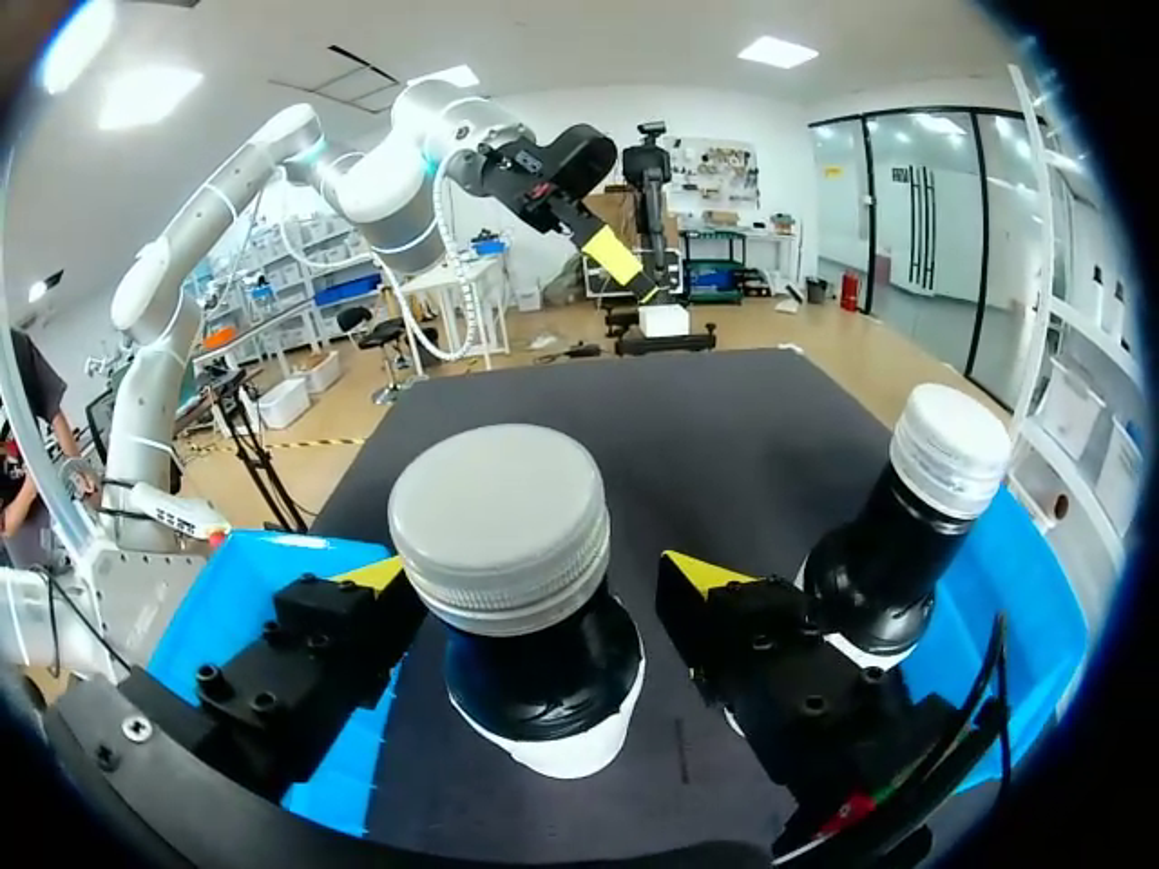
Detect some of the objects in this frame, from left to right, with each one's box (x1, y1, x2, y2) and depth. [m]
1. white storage bin: [259, 377, 310, 429], 2.260 m
2. white box: [283, 261, 302, 286], 3.533 m
3. white storage bin: [299, 351, 340, 395], 2.695 m
4. blue plastic bin: [313, 273, 380, 308], 3.574 m
5. black stool: [337, 306, 409, 406], 2.251 m
6. white box: [639, 304, 690, 339], 2.351 m
7. red fire extinguisher: [840, 272, 860, 311], 3.020 m

